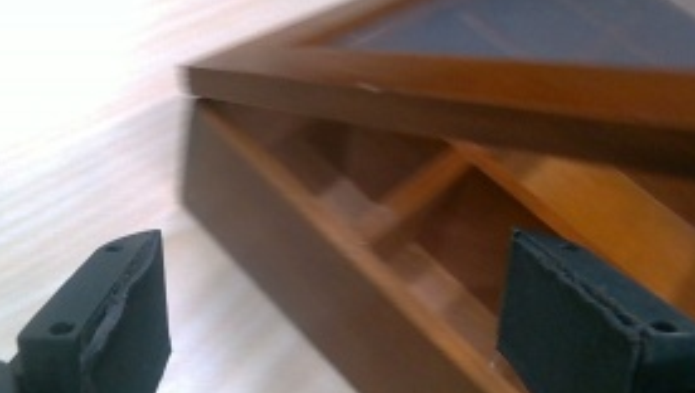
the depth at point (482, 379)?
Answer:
~13.8 centimetres
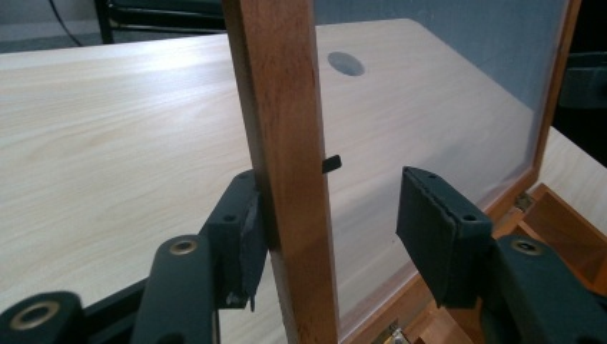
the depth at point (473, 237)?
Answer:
~6.8 centimetres
